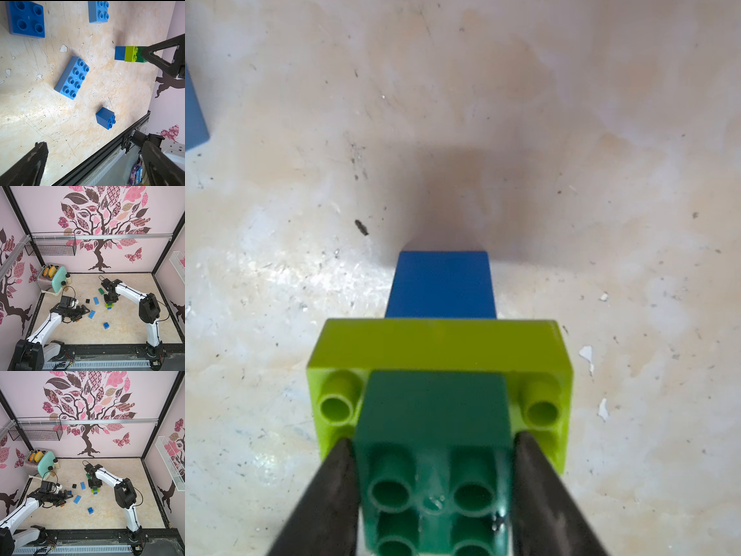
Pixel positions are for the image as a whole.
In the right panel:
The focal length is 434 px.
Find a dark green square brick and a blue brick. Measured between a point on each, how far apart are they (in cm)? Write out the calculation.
Dark green square brick: pixel (435, 436), depth ≈ 8.4 cm
Blue brick: pixel (441, 285), depth ≈ 13.9 cm
Offset across the image ≈ 1.9 cm
Depth offset = 13.9 − 8.4 = 5.5 cm
Distance = √(offset across the image² + depth offset²) = √(1.9² + 5.5²) = 5.8 cm
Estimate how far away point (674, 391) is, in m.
0.17
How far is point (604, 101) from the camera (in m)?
0.14
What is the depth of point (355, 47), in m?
0.13
